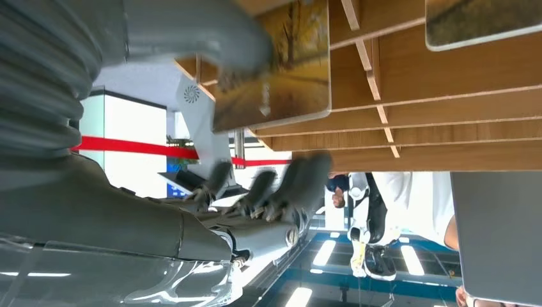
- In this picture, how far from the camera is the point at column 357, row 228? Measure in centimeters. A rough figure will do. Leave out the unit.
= 192
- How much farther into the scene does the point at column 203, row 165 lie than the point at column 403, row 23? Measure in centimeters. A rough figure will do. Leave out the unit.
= 131
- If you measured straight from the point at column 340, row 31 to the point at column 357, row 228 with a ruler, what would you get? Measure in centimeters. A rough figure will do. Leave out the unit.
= 196
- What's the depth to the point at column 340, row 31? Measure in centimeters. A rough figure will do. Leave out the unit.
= 13
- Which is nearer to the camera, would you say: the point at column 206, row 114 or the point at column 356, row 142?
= point at column 356, row 142
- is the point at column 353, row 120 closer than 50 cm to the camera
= yep
